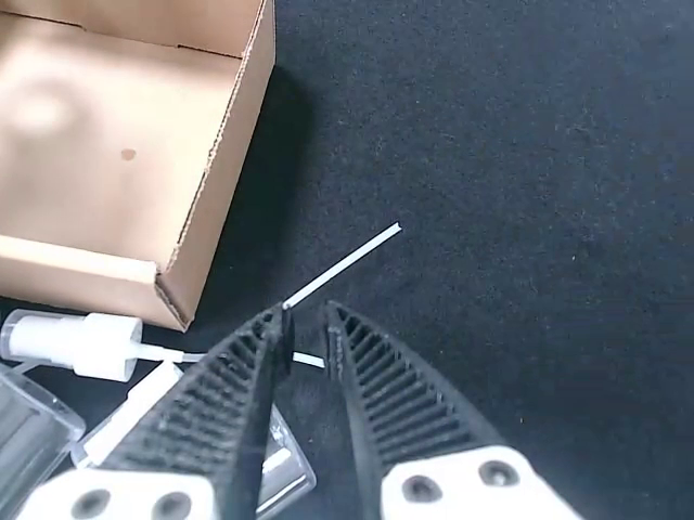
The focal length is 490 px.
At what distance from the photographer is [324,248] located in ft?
0.688

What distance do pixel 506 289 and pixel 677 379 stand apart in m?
0.074

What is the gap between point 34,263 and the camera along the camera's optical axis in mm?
145

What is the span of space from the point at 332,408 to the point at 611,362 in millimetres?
113

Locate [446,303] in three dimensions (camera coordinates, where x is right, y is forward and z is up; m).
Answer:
(0.044, 0.203, -0.020)

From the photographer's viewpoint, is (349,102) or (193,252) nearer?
(193,252)

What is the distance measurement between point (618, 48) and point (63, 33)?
29.9cm

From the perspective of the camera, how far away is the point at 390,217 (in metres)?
0.219

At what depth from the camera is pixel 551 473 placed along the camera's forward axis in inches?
6.98

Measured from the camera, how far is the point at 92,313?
0.571 feet

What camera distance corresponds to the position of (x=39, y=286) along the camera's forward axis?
0.543 feet

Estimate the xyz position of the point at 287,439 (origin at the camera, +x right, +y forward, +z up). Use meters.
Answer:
(-0.017, 0.163, -0.061)

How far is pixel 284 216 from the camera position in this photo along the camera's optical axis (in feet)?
0.706

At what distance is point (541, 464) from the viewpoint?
0.178 meters

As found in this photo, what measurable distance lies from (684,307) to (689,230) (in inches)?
1.60

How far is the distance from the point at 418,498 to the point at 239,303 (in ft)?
0.433

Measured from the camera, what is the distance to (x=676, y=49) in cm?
28.1

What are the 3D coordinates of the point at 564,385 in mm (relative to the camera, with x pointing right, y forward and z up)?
(87, 192, -50)

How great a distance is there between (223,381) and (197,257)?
87 mm

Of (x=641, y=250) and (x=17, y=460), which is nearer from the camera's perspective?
(x=17, y=460)

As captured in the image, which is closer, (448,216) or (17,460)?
(17,460)
